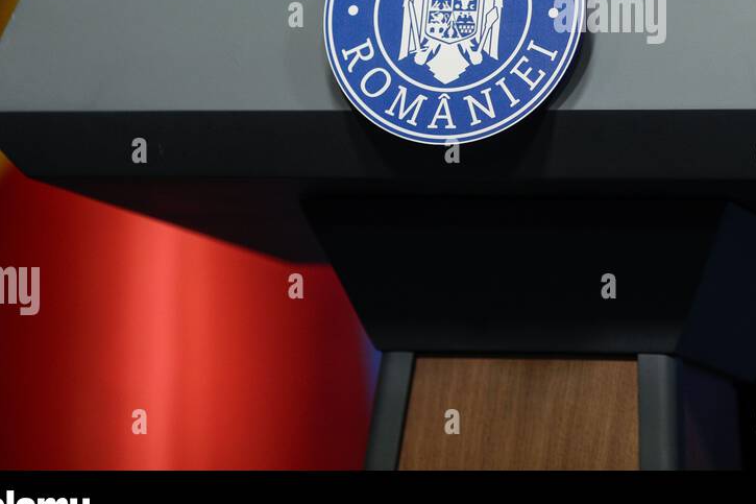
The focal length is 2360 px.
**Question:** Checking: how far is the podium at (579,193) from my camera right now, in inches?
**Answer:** 64.3 inches

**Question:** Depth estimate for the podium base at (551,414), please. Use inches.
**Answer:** 65.0 inches

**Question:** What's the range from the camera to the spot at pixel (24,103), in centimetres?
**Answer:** 162.9 centimetres

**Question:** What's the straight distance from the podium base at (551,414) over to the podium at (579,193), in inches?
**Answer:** 6.2 inches

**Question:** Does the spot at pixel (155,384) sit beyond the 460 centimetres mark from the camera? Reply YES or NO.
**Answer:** NO

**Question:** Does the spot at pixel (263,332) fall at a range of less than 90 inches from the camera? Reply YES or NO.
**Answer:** NO

